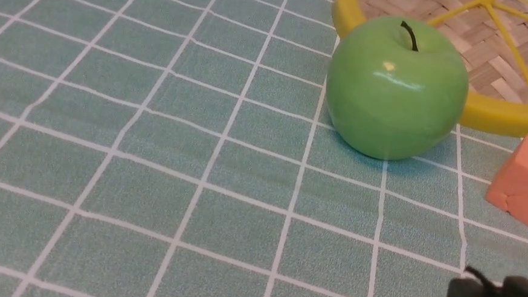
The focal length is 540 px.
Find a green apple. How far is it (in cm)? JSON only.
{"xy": [398, 80], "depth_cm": 28.4}
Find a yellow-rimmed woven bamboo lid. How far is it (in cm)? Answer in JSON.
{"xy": [527, 62], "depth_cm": 40.5}
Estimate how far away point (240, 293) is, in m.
0.244
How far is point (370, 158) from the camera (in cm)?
32.9
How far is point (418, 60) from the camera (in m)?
0.287
